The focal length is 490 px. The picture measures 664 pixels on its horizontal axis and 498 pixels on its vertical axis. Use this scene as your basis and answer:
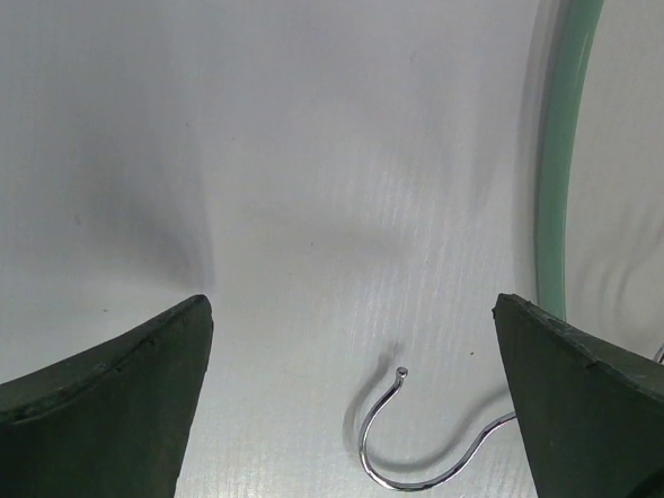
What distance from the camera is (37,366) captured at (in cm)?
15.7

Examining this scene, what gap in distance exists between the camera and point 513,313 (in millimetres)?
131

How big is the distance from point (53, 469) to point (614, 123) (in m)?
0.190

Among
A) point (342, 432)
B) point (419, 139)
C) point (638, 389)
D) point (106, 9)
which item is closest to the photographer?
point (638, 389)

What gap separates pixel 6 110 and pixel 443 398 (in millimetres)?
172

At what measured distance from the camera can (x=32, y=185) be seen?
144 millimetres

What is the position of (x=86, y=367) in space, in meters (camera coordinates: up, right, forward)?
(-0.022, -0.046, 0.093)

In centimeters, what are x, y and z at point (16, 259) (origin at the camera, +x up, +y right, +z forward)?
(-0.3, -9.4, 14.8)

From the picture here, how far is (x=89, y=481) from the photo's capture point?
0.273 ft

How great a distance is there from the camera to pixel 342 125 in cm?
15.4

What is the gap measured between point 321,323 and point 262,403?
0.119 ft

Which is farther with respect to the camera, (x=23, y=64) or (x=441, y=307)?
(x=441, y=307)

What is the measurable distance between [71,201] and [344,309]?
0.092 meters

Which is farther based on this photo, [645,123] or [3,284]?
[645,123]

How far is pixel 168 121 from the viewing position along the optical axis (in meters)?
0.146

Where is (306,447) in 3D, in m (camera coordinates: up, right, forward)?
(-0.074, -0.009, 0.181)

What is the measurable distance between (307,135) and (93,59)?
63 mm

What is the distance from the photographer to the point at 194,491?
0.584 ft

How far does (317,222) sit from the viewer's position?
0.528ft

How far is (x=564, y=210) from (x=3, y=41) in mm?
182

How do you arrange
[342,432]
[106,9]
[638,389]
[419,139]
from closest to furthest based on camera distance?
[638,389] → [106,9] → [419,139] → [342,432]

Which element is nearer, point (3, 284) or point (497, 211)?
point (3, 284)

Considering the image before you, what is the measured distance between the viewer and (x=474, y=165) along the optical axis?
165 millimetres
